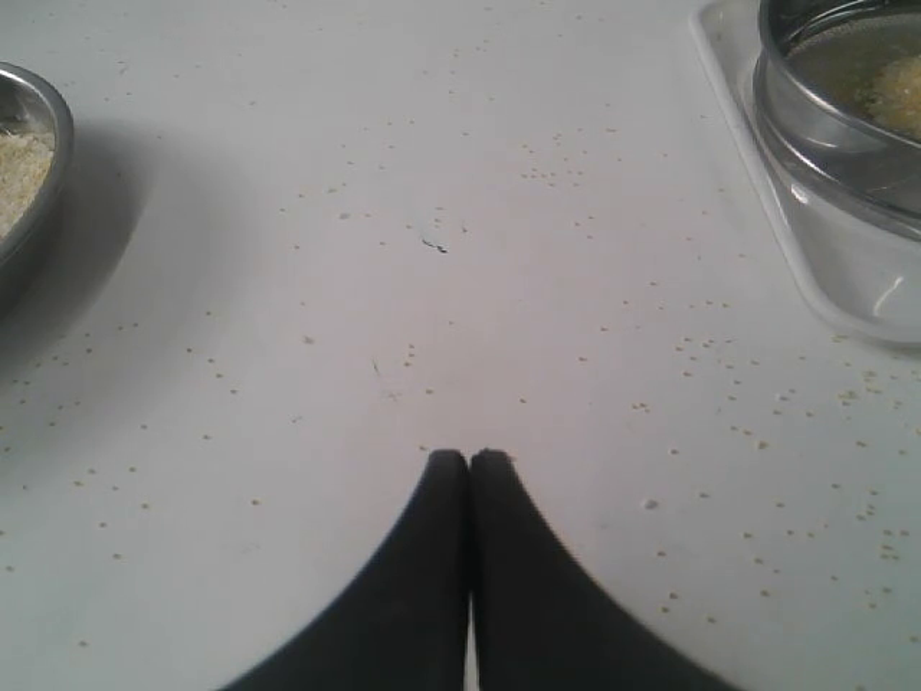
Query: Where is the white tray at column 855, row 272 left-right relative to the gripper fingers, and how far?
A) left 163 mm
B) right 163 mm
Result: B)
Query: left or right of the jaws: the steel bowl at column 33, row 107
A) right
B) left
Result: B)
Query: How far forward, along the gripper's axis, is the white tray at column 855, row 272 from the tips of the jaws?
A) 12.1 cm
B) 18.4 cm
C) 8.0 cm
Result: B)
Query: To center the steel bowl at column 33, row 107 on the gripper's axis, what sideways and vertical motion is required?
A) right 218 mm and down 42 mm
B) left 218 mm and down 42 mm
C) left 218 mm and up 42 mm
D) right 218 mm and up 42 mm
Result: C)
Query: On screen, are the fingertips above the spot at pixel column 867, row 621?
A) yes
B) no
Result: A)
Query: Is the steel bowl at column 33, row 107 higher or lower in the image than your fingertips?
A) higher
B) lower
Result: A)
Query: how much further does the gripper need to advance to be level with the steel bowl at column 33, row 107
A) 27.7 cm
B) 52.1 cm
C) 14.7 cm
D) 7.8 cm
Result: A)
